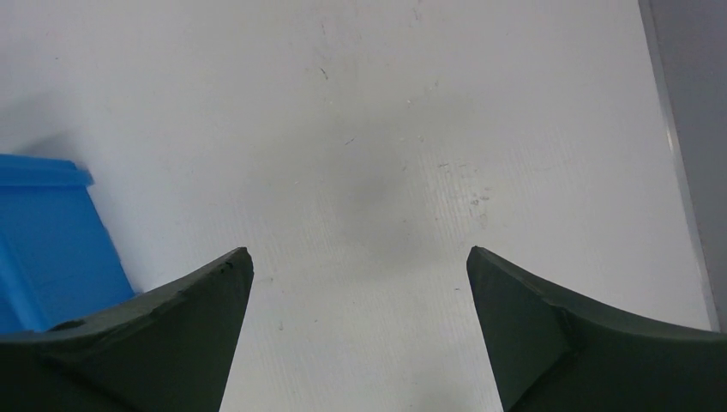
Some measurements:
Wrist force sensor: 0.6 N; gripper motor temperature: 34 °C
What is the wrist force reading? 0.6 N
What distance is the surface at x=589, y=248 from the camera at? 34.8cm
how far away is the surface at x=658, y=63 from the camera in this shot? 34.1cm
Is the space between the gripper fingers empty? Yes, nothing is held between the fingers.
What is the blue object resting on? The blue object is resting on a scuffed white surface.
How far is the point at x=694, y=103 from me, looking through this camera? 33.3cm
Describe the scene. Two dark gripper fingers reach in from the bottom over a mostly empty, pale surface with small scuffs and marks. A blue plastic-looking object is partly visible at the left edge, and a grey strip runs along the right edge.
